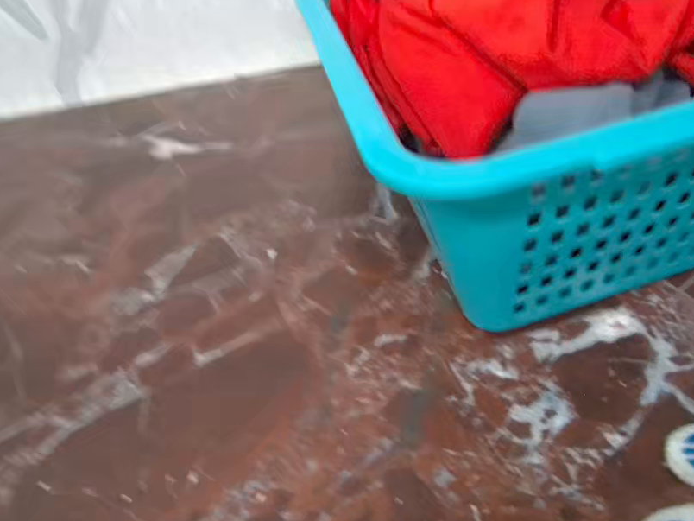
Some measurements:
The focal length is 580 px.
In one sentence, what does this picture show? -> A turquoise plastic basket holding red and grey fabric sits on a reddish-brown marbled surface.
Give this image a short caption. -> Turquoise basket of fabric on brown marbled surface
Distance of the surface at [645, 420] from the lens, in centimetres? Return JSON. -> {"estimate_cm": 21.2}
Work out how far the surface at [156, 316] is from the camera's viewpoint. Use centimetres. Return JSON. -> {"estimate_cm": 32.3}
How far is the point @ [590, 107] from where the picture was taken, in centimetres? Return JSON. -> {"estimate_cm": 22.3}
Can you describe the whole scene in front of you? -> A turquoise plastic basket with small holes in its side stands at the upper right, filled with bright red fabric and something grey. The surface under it is reddish-brown with white and grey marble-like veins, and a pale, marbled-looking area runs along the top left. At the lower right edge, parts of white objects are just in view, one of them with blue markings.
